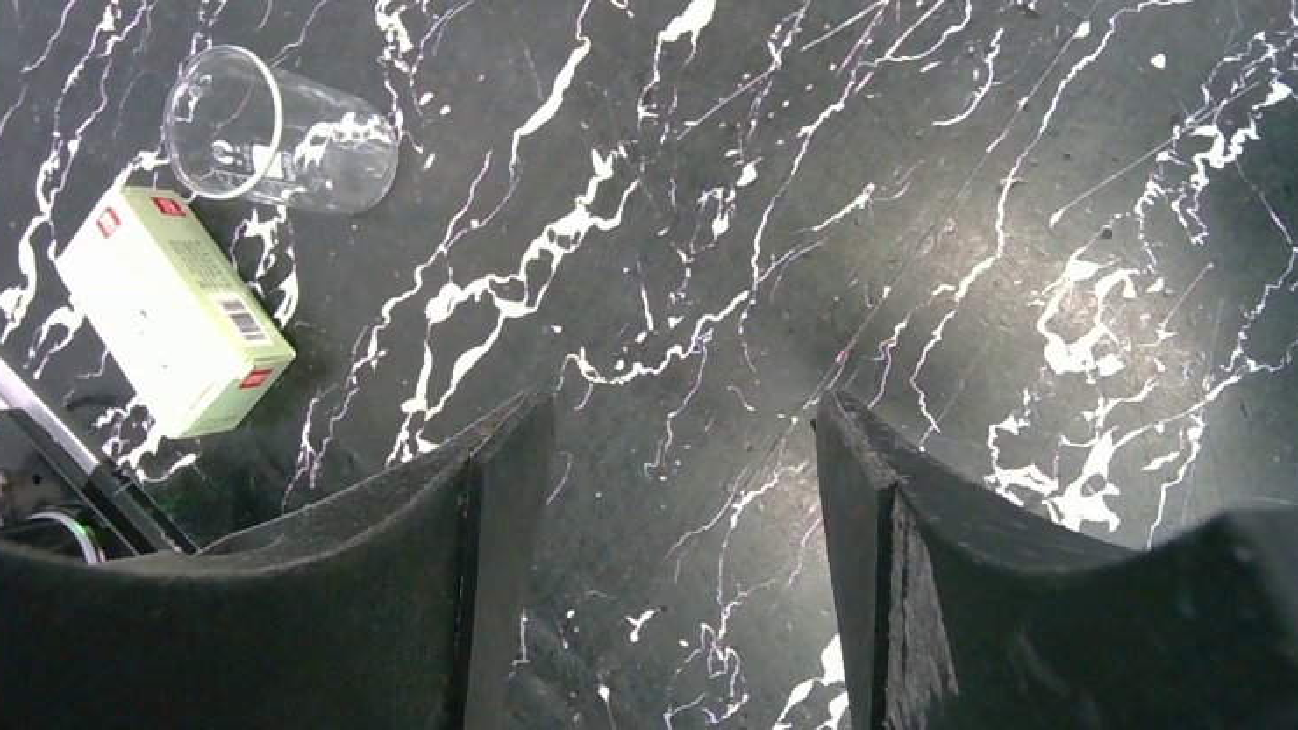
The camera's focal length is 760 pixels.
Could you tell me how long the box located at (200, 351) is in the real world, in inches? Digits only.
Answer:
4.6
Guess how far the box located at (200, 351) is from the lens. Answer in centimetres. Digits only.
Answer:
33.5
